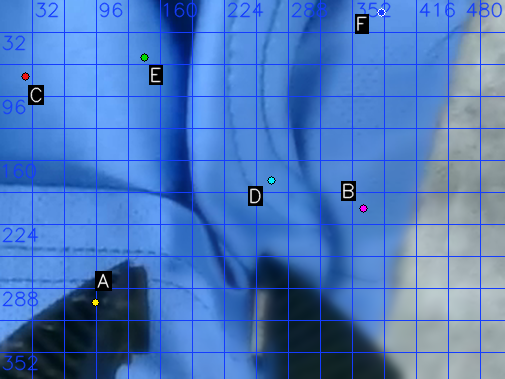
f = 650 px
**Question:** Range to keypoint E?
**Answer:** Around 10.7 cm.

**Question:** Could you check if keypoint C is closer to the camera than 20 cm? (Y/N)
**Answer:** Y

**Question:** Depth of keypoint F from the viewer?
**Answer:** 10.7 cm.

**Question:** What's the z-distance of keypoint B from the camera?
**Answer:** 12.6 cm from the camera.

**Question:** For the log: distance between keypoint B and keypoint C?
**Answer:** Roughly 6.7 cm in a straight line.

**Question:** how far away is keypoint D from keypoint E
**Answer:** ~3.2 cm

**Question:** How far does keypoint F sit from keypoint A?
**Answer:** Roughly 6.9 cm.

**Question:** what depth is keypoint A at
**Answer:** Roughly 11.4 cm.

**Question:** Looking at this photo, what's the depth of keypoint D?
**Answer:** It's roughly 11.9 cm from the lens.

